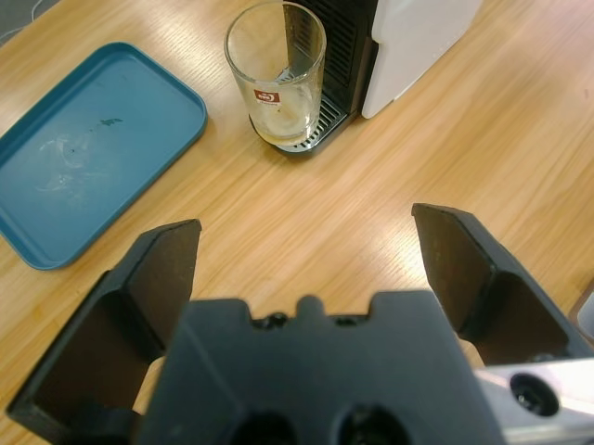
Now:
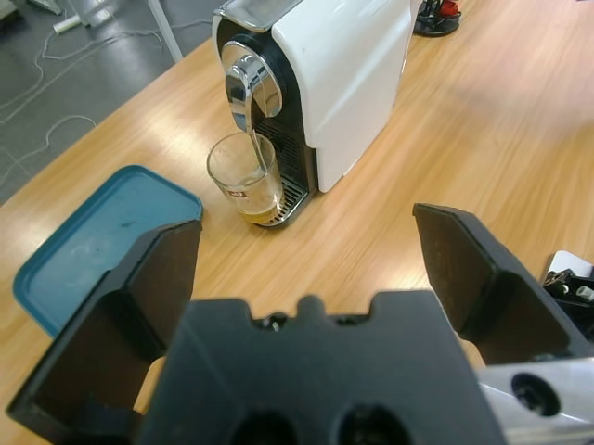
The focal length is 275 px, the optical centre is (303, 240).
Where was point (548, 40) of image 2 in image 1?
out of view
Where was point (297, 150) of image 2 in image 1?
[352, 44]
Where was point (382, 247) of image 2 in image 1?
[427, 201]
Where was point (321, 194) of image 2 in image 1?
[362, 120]
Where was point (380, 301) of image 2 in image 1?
on the gripper
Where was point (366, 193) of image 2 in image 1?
[418, 128]
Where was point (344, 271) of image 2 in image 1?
[375, 223]
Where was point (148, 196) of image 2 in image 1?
[137, 87]
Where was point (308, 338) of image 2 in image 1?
on the gripper
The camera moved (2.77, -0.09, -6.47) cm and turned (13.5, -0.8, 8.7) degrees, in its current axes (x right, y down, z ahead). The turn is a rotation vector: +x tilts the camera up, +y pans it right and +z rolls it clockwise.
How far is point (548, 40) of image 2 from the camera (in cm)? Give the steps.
Match in image 1: out of view, so can't triangulate
Depth by eye ≈ 48.8 cm
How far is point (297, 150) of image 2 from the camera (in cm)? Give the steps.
Match in image 1: (352, 44)
Lens distortion: small
Without the rotation = (352, 44) rotated by (-13.5, 0.8, -8.7) degrees = (328, 124)
Parallax in x = 328 - 297 = 31 px
Pixels from centre = 328 - 303 = 25 px
Depth = (focal length * move right - pixels from centre * move ahead) / parallax = (275 * 2.77 - 25 * (-6.47)) / 31 = (761.75 - (-161.75)) / 31 = 923.5 / 31 = 29.8 cm
